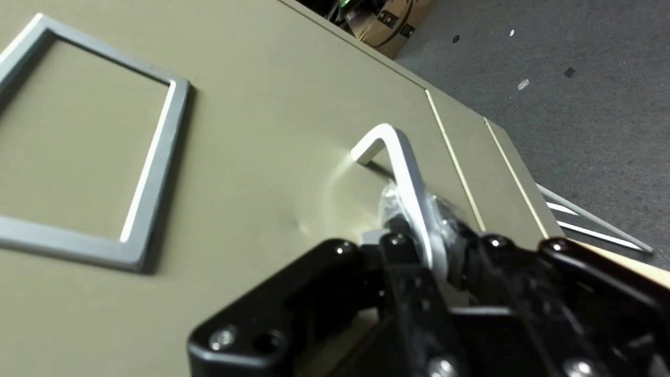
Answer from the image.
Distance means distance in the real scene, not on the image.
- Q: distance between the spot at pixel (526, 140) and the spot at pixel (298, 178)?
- Between the spot at pixel (526, 140) and the spot at pixel (298, 178), the distance is 1522 mm.
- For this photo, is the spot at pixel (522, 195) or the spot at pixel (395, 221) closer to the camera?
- In the depth comparison of the spot at pixel (522, 195) and the spot at pixel (395, 221), the closer one is the spot at pixel (395, 221).
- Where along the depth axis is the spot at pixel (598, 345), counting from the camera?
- The camera depth at the spot at pixel (598, 345) is 76 mm.
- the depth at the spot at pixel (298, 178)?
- In camera coordinates, the spot at pixel (298, 178) has a depth of 170 mm.
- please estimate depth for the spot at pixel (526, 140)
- The distance between the lens and the spot at pixel (526, 140) is 1484 mm.
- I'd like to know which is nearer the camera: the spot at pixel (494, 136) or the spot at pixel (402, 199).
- In the depth comparison of the spot at pixel (494, 136) and the spot at pixel (402, 199), the closer one is the spot at pixel (402, 199).
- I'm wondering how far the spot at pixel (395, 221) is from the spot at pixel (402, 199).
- distance from the spot at pixel (402, 199) to the spot at pixel (395, 221) is roughly 14 mm
